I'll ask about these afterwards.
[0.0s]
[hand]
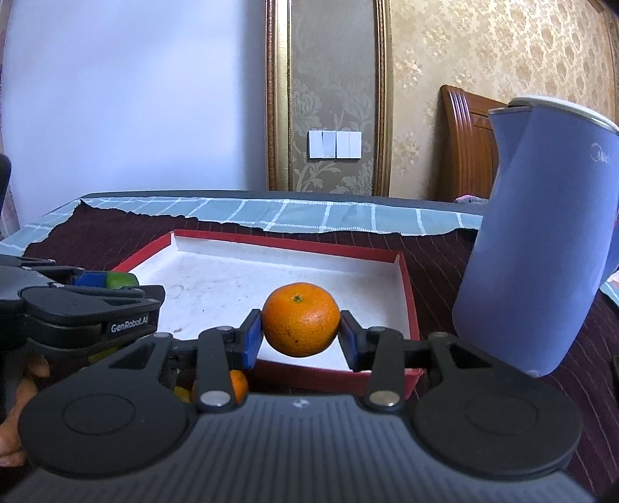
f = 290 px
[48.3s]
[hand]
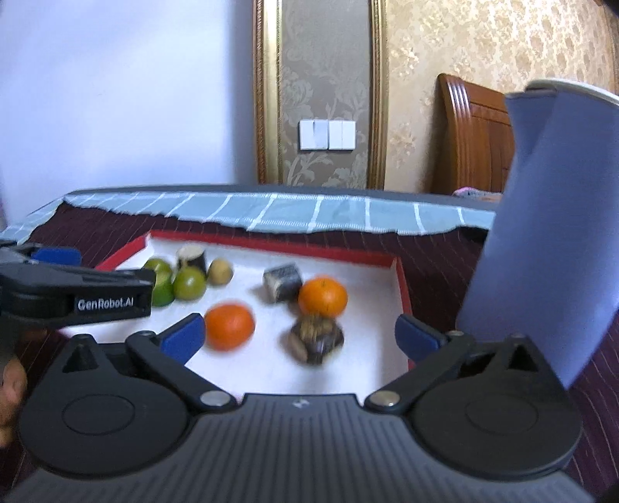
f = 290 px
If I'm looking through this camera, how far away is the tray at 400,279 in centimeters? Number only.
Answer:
26.5
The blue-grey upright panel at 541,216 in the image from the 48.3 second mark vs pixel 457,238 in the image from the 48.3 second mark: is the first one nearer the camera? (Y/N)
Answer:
Y
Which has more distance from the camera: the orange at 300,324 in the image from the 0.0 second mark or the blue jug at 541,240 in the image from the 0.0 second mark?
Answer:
blue jug
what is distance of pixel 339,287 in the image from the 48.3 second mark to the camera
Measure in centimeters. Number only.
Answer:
24.6
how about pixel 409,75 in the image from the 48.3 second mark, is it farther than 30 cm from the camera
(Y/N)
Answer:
Y
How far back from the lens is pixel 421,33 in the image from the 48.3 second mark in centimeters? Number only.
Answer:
74.2
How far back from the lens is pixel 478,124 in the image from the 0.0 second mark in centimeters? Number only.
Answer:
86.1
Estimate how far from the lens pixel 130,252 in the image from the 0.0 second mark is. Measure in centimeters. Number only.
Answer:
40.3
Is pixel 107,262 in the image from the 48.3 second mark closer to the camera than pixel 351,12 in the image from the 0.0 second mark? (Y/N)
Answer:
Y
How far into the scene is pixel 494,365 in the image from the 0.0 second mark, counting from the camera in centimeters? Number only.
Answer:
6.1
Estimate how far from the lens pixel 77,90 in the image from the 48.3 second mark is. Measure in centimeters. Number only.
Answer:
69.9
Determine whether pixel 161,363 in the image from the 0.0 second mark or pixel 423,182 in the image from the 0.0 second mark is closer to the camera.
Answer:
pixel 161,363 in the image from the 0.0 second mark
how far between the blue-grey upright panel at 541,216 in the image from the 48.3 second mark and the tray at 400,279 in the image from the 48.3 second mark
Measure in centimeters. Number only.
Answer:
15.1
